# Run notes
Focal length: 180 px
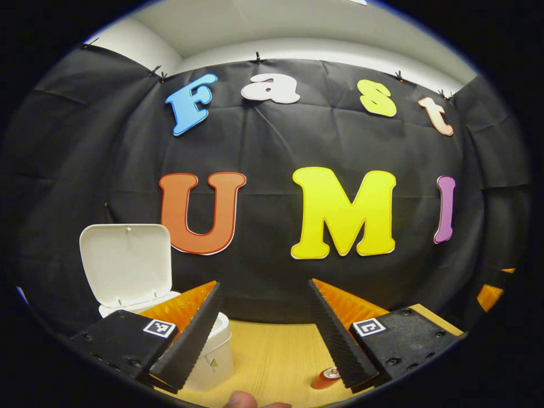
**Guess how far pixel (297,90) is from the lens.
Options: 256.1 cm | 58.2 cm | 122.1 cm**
58.2 cm

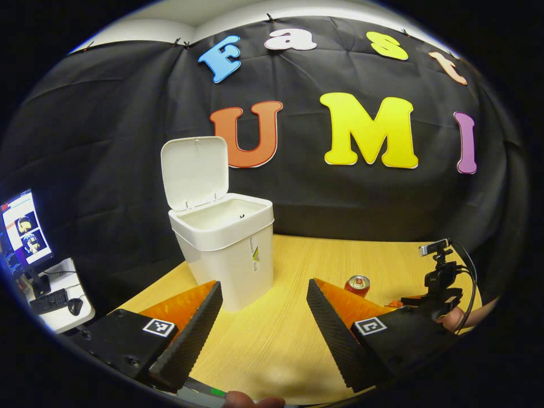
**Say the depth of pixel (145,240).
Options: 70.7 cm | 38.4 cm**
70.7 cm

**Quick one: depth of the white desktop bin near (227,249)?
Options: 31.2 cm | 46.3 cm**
31.2 cm

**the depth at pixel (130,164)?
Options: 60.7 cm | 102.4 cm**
60.7 cm

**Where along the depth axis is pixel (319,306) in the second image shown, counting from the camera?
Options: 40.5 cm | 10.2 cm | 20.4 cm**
10.2 cm

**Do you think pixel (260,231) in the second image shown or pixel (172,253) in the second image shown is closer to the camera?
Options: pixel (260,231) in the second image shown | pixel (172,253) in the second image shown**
pixel (260,231) in the second image shown

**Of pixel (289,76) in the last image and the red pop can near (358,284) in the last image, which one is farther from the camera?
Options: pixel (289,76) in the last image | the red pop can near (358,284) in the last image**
pixel (289,76) in the last image

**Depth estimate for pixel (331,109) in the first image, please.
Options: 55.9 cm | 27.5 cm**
55.9 cm

